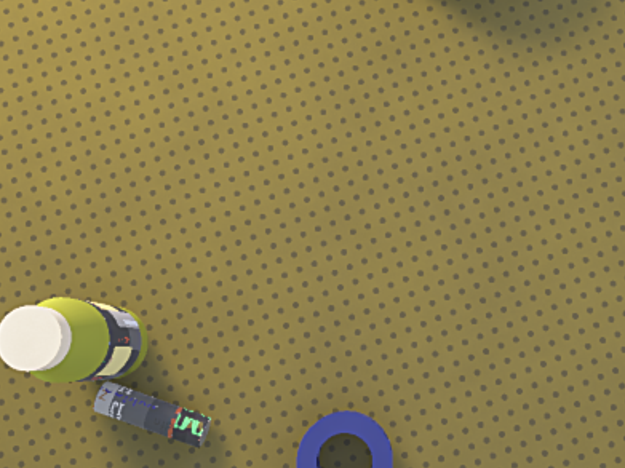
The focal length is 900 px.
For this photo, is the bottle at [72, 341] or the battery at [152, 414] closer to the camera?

The bottle

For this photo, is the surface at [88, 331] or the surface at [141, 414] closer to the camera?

The surface at [88, 331]

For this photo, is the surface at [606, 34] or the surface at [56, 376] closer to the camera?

The surface at [56, 376]

